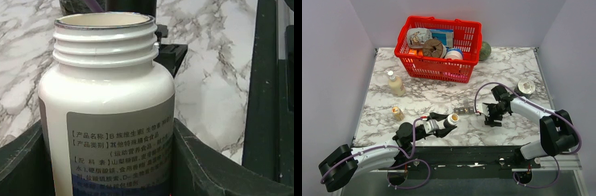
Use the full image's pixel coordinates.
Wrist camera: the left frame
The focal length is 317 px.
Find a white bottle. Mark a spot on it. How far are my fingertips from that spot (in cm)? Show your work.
Where the fingertips would meet: pixel (111, 126), depth ≈ 14.9 cm
White bottle: pixel (107, 131), depth ≈ 9.8 cm
Forward = object depth - fingertip depth = 9.8 - 14.9 = -5.1 cm
Right of the fingertips ≈ 0.1 cm
Down from the fingertips ≈ -0.5 cm
Straight-line distance = √(forward² + right² + down²) = √((-5.1)² + 0.1² + (-0.5)²) = 5.1 cm
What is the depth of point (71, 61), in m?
0.099
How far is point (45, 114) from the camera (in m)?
0.107
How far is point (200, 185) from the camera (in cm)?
8.0
